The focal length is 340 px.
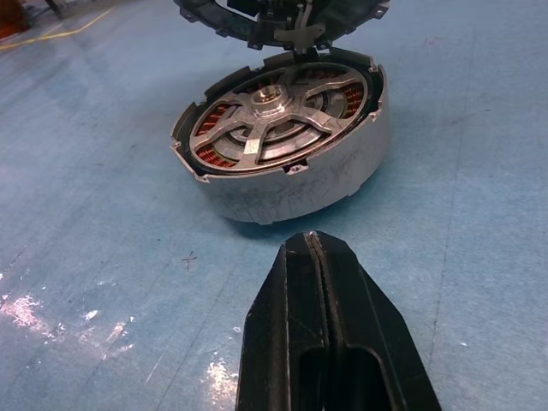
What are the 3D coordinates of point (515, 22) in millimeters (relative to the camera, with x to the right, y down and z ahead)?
(140, -104, 190)

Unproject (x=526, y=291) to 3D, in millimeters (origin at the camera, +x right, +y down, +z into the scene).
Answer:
(74, 24, 96)

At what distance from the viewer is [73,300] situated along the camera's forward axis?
6.11 inches

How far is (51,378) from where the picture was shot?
0.131 metres

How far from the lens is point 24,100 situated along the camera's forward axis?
1.410 ft

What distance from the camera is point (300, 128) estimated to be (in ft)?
0.449

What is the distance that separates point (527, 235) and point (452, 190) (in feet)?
0.094

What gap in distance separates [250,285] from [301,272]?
0.185ft

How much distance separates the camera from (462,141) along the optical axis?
142 mm

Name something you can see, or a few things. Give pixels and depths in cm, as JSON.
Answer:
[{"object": "round silver metal motor housing", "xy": [292, 184], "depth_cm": 12.1}]

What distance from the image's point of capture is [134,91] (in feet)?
1.036

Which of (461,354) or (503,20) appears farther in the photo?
(503,20)

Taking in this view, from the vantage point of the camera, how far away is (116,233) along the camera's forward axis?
0.178 meters

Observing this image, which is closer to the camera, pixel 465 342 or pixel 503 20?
pixel 465 342

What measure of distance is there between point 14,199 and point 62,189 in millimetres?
47

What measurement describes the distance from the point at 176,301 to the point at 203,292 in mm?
12

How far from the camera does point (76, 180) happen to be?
0.234 m
